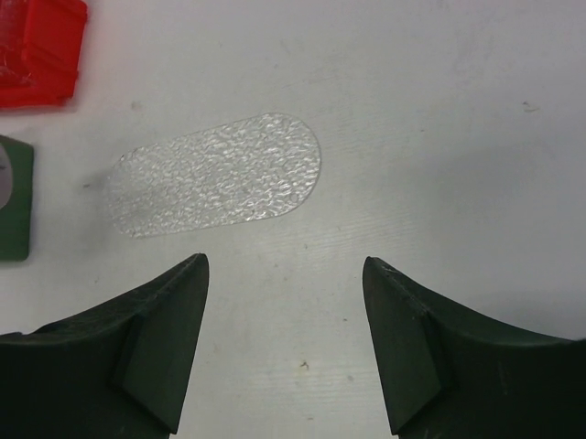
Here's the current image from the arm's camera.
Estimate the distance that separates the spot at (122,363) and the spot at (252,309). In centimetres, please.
~31.3 cm
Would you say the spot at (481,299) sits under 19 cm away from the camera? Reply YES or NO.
NO
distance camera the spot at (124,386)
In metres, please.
~0.075 m
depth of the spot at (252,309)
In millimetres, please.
~379 mm
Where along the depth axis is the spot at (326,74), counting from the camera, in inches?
~15.0 in
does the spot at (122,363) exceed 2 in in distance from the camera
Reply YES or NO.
YES
